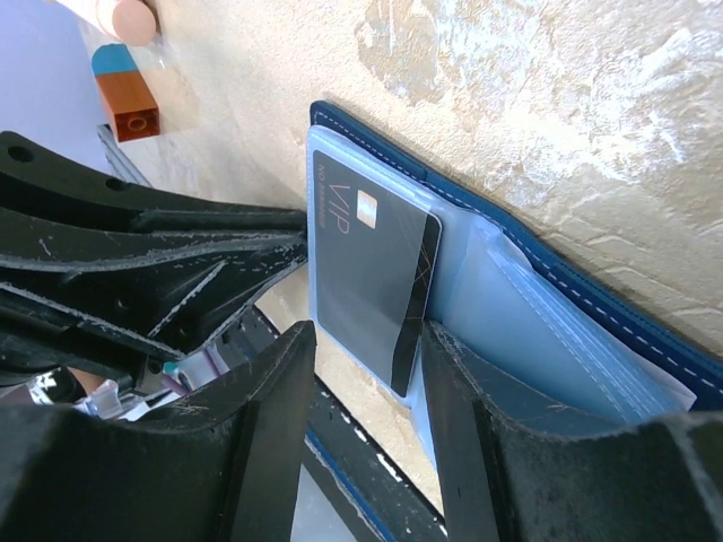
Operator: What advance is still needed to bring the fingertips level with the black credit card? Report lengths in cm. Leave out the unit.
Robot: 1.8
